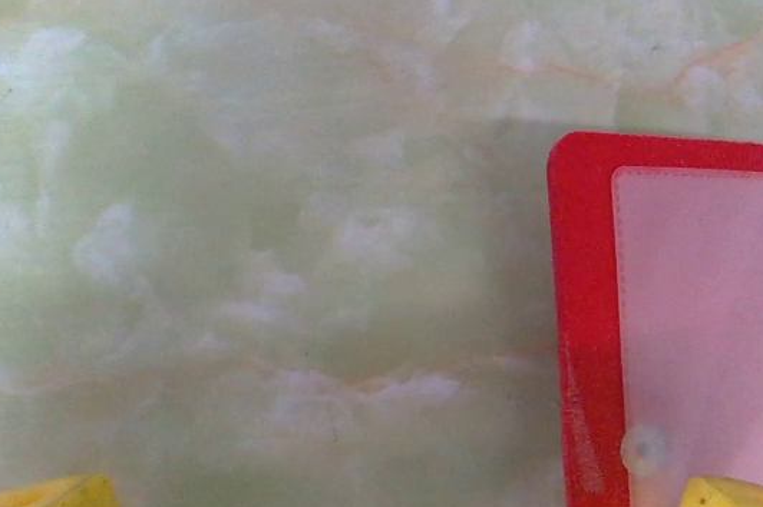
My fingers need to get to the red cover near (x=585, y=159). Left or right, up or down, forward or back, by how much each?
3.7 centimetres right, 4.1 centimetres up, 4.3 centimetres forward
